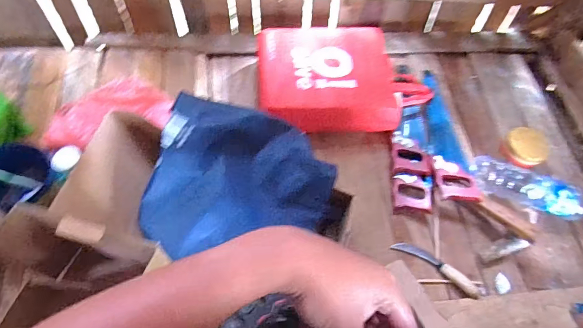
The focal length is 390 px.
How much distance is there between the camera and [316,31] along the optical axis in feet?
3.613

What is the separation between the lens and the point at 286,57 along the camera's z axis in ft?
3.432

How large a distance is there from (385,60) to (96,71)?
2.651ft

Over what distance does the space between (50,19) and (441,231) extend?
51.92 inches

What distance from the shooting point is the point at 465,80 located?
1.199 metres

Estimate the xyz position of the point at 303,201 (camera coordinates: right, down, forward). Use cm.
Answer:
(2.4, 7.7, 80.9)

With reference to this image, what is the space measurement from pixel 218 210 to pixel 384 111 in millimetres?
526

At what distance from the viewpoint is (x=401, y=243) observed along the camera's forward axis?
920 mm

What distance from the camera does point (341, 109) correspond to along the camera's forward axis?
1034 mm

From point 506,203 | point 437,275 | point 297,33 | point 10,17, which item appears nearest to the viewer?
point 437,275

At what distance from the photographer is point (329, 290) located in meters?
0.299

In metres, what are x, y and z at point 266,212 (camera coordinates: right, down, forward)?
(-0.051, 0.099, 0.792)

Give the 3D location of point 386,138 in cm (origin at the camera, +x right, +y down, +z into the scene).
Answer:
(25.5, -6.8, 105.0)

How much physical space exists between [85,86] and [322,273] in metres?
1.009

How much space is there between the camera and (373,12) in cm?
129.5

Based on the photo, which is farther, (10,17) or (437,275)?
(10,17)

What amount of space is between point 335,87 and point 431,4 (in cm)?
52.7

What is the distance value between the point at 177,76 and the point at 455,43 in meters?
0.911

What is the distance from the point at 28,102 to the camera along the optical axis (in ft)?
3.346

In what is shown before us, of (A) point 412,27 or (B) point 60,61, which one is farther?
(A) point 412,27

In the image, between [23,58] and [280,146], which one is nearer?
[280,146]

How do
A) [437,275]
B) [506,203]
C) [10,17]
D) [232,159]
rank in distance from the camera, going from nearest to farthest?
[232,159], [437,275], [506,203], [10,17]

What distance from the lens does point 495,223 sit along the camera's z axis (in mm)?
929
